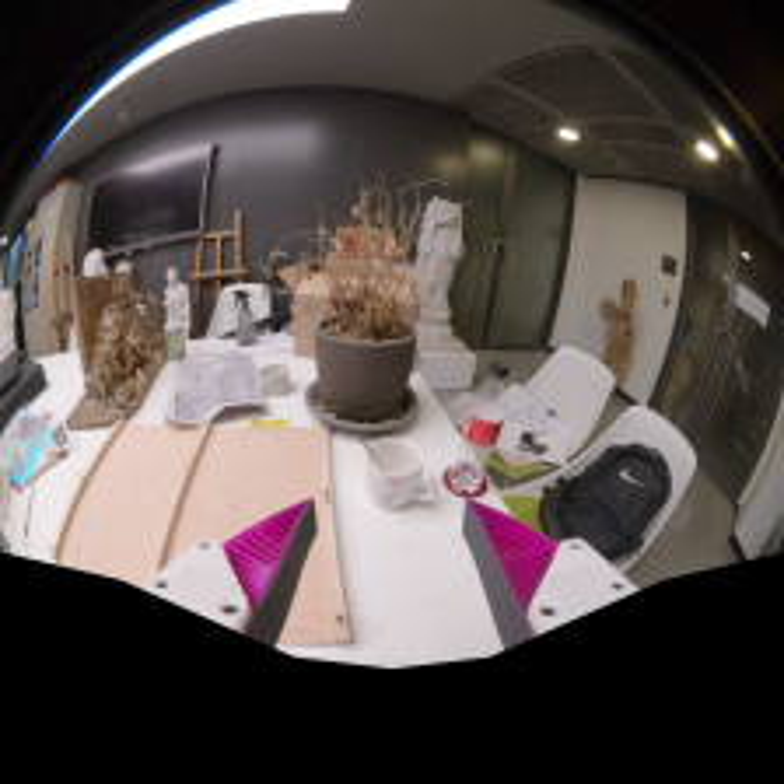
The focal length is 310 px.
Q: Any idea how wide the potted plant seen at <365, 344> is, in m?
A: About 0.197 m
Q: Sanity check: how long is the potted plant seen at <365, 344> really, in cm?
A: About 31.2 cm
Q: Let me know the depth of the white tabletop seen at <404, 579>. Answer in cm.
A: About 36.4 cm
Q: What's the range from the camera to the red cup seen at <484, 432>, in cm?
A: About 45.3 cm
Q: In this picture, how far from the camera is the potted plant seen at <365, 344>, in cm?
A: About 56.8 cm
